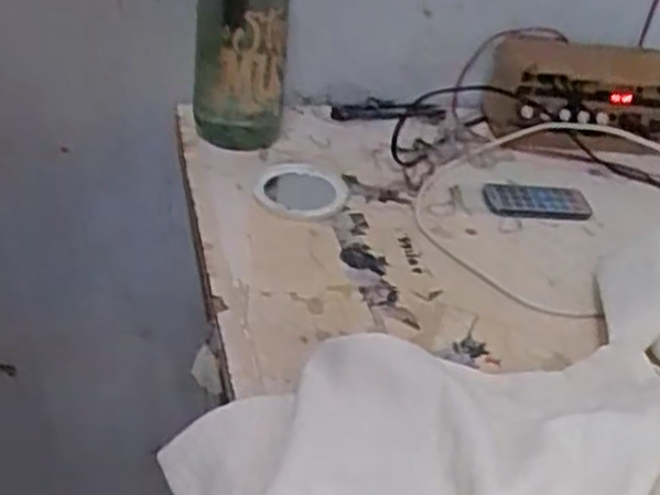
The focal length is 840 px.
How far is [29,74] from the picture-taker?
76.9cm

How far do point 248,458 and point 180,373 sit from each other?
1.614ft

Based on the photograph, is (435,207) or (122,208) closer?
(435,207)

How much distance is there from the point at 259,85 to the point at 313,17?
0.24 metres

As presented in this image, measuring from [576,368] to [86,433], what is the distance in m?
0.62

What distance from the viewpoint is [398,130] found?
2.430ft

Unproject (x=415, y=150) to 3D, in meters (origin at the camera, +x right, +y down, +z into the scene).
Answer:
(0.075, -0.084, 0.740)

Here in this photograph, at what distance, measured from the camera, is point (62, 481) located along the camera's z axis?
3.165 ft

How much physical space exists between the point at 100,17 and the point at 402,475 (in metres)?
0.50

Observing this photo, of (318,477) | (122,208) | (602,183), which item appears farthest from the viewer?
(122,208)

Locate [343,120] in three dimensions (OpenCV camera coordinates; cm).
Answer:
(1.2, -11.8, 79.2)

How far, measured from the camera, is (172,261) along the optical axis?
868mm

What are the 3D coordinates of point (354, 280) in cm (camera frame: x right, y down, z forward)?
(1.7, 2.3, 58.7)

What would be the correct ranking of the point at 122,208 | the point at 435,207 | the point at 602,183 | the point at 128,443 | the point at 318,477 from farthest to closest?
the point at 128,443 > the point at 122,208 > the point at 602,183 > the point at 435,207 > the point at 318,477

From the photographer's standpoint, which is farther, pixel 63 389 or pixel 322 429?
pixel 63 389

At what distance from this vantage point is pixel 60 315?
876mm

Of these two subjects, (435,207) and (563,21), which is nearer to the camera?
(435,207)

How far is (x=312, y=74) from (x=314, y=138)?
0.29 meters

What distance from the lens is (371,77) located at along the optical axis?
97.8 cm

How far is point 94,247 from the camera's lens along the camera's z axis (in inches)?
33.66

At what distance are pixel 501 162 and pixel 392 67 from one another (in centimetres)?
23.7

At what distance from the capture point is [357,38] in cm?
91.9

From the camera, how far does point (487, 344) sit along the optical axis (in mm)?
543
